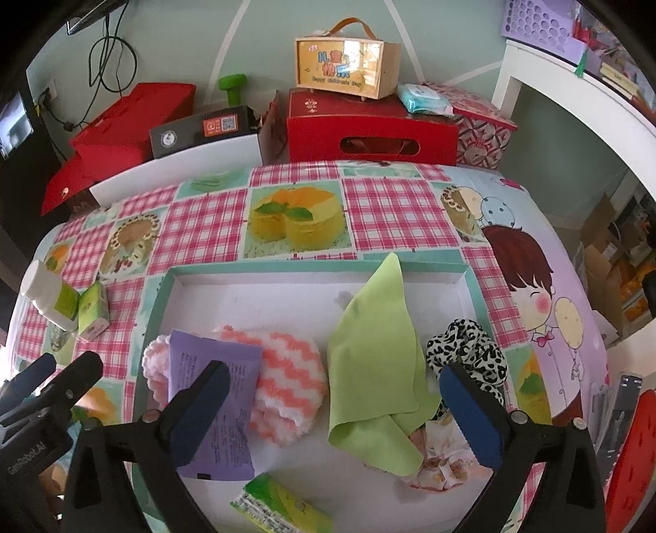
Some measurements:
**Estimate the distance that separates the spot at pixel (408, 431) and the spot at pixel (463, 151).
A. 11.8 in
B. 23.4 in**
B.

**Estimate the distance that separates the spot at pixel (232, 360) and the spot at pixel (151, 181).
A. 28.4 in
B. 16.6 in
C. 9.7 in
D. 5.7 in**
B.

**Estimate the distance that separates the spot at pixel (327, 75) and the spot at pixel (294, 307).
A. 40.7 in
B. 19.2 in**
B.

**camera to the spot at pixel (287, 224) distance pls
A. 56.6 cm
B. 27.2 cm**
B.

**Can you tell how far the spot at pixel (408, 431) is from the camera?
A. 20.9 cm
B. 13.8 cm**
B.

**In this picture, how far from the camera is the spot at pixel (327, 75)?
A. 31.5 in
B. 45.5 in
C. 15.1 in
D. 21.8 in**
C.

